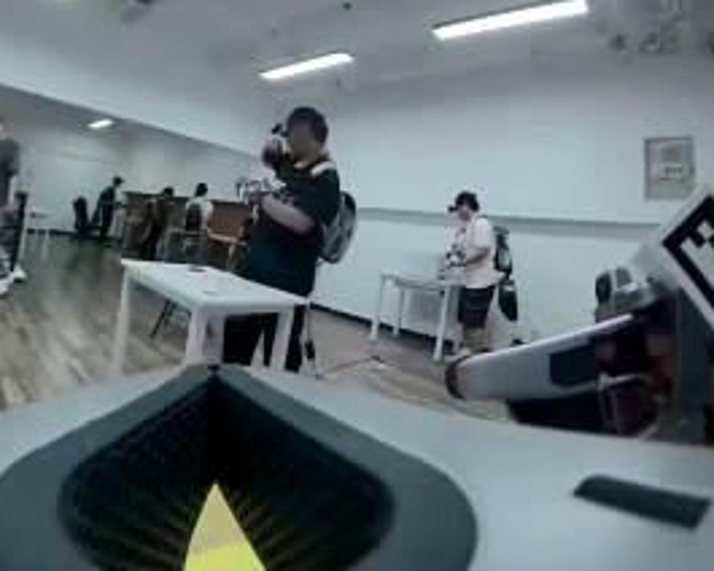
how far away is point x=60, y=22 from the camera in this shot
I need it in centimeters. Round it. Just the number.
302

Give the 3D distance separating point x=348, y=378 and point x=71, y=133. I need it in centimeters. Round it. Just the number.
532

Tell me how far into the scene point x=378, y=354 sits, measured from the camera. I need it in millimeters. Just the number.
4079

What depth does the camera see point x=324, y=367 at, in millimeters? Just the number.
3411

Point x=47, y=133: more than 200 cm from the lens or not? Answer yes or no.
yes

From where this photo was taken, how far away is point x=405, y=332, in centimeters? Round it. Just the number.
523

